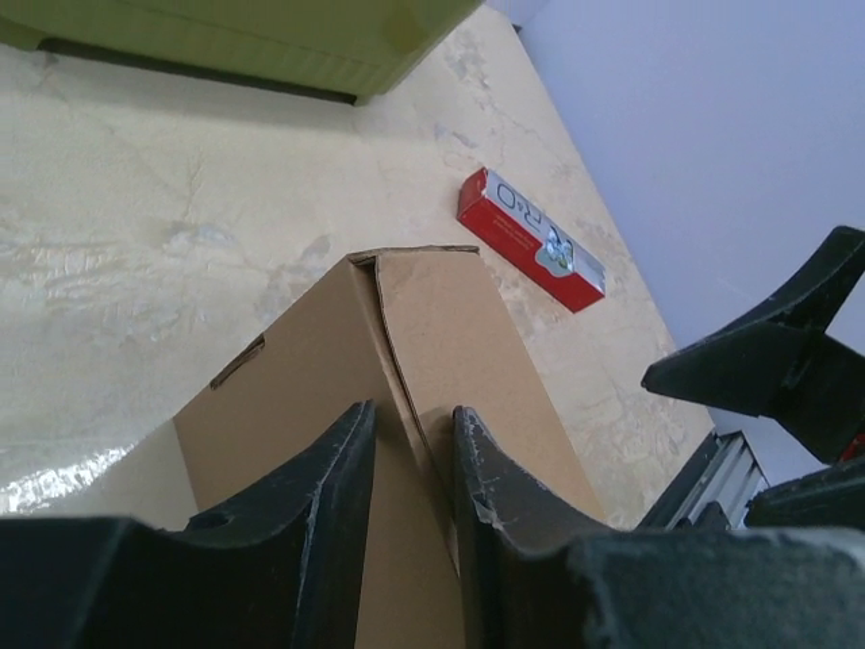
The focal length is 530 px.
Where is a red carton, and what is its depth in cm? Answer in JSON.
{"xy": [496, 212], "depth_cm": 50.0}
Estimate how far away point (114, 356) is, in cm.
26.6
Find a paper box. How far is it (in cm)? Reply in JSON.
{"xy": [407, 330], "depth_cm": 15.0}
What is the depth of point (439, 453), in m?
0.14
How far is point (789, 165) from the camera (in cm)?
67.2
